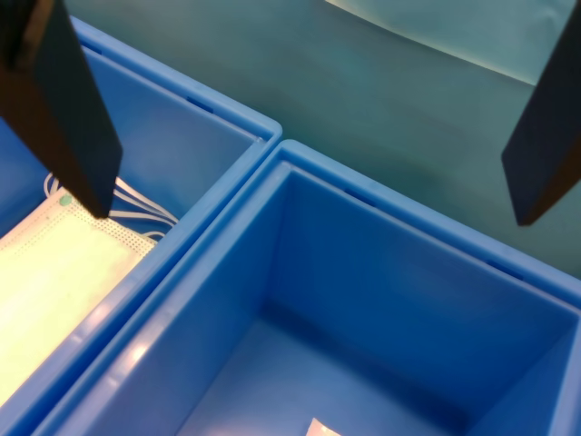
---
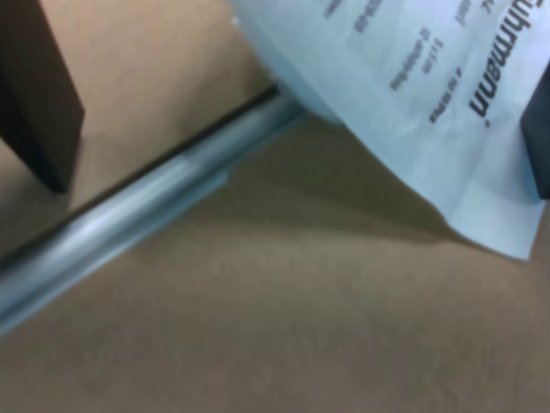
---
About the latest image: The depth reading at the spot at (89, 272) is 0.110 m.
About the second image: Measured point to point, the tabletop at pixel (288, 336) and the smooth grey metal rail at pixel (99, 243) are 0.037 m apart.
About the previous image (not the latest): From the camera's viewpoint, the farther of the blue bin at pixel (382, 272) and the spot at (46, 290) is the spot at (46, 290).
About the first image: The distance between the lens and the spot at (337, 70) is 0.414 m.
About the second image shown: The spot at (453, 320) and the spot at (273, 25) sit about 0.055 m from each other.
